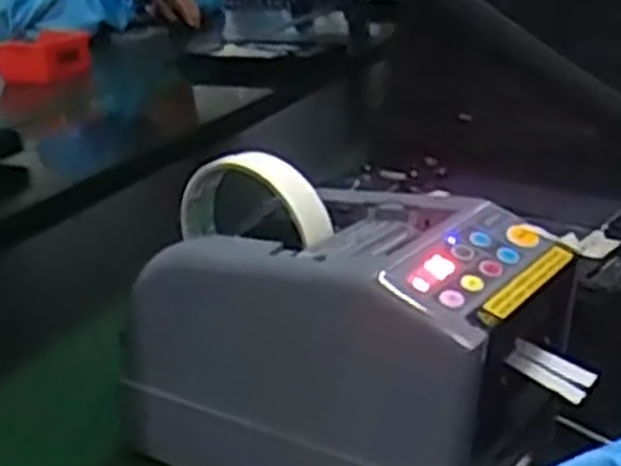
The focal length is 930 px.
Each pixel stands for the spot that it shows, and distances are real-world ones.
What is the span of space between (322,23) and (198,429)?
2028mm

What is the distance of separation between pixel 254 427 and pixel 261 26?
2.18 m

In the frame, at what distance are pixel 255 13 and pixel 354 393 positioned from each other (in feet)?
7.26

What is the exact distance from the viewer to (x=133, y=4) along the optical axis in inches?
74.06

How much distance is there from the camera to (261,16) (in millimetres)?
2498

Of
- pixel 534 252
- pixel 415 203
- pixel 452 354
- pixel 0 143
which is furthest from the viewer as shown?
pixel 0 143

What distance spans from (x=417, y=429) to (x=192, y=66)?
1.43 meters

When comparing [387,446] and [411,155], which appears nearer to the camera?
[387,446]

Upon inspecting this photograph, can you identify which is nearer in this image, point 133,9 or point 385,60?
point 385,60

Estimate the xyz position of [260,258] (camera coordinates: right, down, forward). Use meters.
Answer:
(-0.021, 0.011, 0.396)

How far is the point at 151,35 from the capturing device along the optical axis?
1.91 metres

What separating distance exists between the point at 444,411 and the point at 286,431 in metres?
0.08

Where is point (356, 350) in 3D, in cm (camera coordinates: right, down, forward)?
(1.8, 4.7, 37.4)

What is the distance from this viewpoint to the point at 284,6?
2.47m

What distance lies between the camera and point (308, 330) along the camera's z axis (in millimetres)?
387

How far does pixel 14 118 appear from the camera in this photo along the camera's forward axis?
1.61 meters

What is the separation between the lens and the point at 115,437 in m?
0.50

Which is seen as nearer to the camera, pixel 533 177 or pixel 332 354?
pixel 332 354

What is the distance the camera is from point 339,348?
37.9 centimetres

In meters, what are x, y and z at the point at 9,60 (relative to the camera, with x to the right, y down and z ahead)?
(-0.498, -0.285, 1.531)

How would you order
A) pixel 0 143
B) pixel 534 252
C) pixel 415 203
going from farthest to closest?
pixel 0 143, pixel 415 203, pixel 534 252

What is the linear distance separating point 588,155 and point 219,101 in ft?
3.80

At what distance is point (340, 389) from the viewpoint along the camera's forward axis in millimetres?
386
